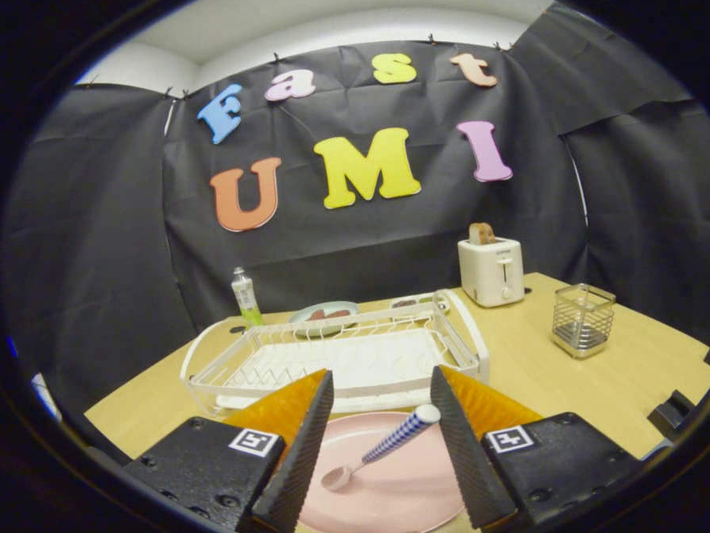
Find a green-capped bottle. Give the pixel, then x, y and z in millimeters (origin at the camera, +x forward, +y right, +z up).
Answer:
[246, 295], at (634, -291, -86)

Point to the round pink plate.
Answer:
(390, 496)

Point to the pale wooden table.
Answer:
(606, 384)

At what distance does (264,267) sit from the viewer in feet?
3.008

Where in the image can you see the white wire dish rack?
[343,356]

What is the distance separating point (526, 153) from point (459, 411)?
112.8cm

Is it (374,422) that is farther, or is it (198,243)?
(198,243)

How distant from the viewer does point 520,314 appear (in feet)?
1.523

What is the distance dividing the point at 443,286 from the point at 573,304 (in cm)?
61.1

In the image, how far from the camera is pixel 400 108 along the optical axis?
822 millimetres

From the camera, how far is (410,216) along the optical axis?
2.850ft

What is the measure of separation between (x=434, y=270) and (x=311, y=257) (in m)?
0.440

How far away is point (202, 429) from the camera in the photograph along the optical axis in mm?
60

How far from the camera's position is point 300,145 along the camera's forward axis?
2.806ft

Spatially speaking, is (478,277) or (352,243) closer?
(478,277)

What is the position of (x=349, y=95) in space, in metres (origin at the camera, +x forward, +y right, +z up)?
(0.817, -0.048, 0.803)

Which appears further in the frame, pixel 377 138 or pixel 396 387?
pixel 377 138

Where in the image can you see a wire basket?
[582, 319]

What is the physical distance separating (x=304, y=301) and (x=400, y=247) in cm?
41.5

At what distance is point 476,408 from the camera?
3.35 inches

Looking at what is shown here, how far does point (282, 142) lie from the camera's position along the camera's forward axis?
2.798 ft

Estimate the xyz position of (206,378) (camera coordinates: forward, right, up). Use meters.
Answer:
(0.316, -0.242, -0.198)
